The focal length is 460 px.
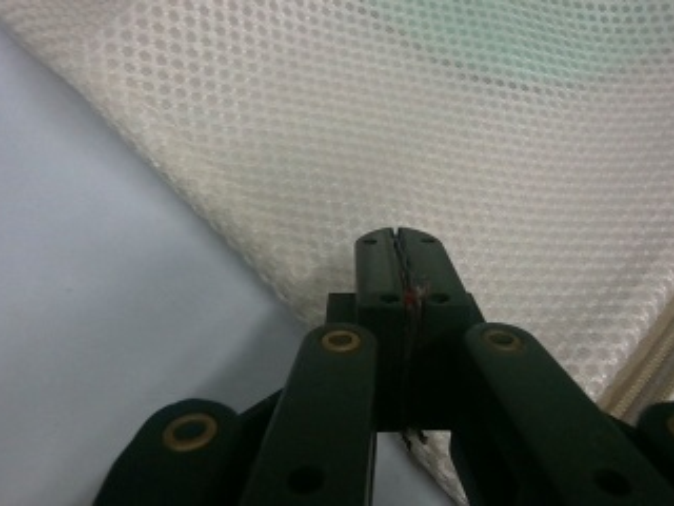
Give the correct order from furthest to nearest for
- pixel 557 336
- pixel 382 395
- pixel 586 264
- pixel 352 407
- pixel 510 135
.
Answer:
pixel 510 135 → pixel 586 264 → pixel 557 336 → pixel 382 395 → pixel 352 407

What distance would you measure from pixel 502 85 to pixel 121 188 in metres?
0.122

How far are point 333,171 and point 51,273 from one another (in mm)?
78

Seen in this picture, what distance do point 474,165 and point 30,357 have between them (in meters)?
0.128

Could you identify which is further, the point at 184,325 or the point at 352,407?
the point at 184,325

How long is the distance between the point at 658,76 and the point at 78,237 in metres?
0.189

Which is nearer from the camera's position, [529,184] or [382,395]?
[382,395]

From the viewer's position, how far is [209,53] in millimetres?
132

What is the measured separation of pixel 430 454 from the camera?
9.0cm

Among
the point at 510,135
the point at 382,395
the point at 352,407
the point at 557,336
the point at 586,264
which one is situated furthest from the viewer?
the point at 510,135

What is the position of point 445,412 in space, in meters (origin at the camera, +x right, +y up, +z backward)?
(0.018, -0.027, -0.077)

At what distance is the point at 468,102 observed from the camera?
14.7 centimetres

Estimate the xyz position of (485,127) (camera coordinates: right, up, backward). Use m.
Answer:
(0.047, 0.040, -0.144)

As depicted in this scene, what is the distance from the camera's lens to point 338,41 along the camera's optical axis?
0.145 metres

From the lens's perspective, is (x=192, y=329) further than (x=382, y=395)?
Yes

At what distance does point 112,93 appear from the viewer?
128 millimetres

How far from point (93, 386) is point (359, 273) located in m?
0.070

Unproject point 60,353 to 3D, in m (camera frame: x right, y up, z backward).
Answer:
(-0.066, -0.024, -0.110)

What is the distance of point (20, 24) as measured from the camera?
0.136 m

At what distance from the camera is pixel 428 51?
149 mm

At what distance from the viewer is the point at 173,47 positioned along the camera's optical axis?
0.428 ft

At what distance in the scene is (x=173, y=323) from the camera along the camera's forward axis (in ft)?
0.376
